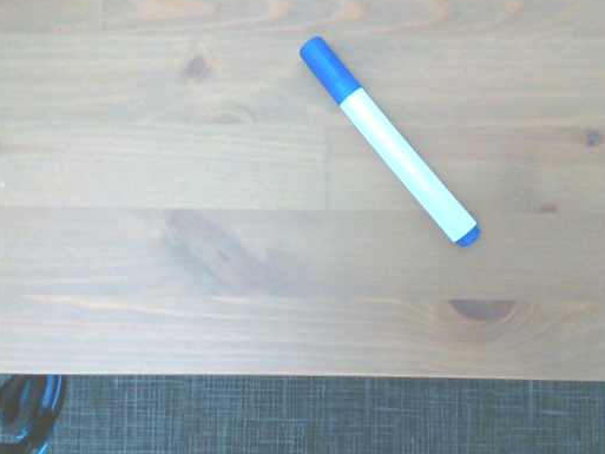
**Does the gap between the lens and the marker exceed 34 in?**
No

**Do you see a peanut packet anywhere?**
No

